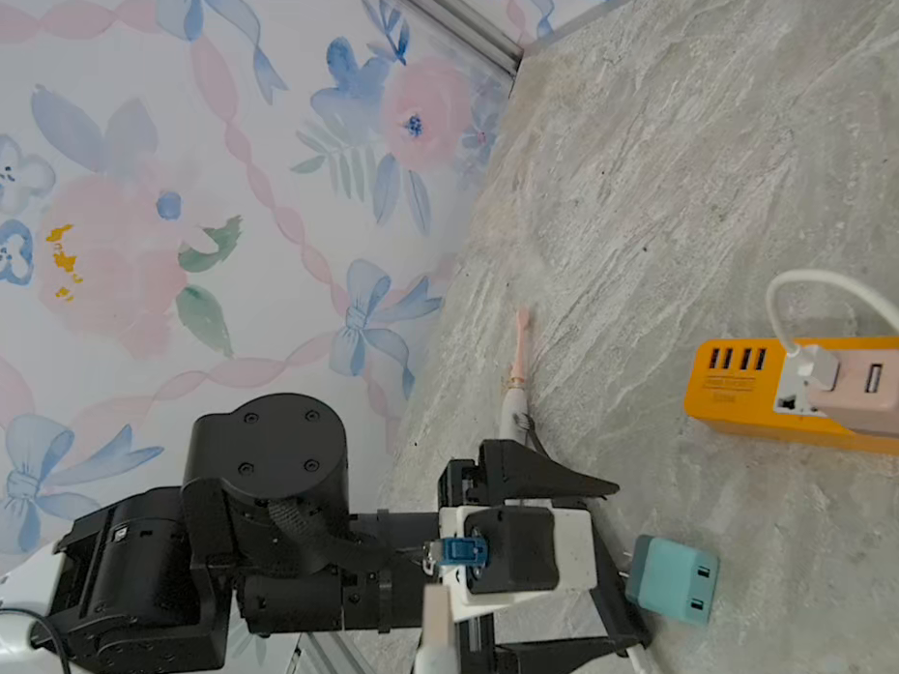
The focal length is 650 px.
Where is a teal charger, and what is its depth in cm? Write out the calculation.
Location: (675, 571)
Opposite edges: (632, 567), (713, 590)
Span in the image = sqrt((713 - 632)^2 + (590 - 567)^2) = 84 px
Real span: about 4.8 cm
Depth = focal length * real span / span in the image = 650 * 4.8 / 84 = 37.1 cm
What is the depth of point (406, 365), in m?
0.885
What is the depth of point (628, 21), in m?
0.655
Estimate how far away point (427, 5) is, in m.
0.825
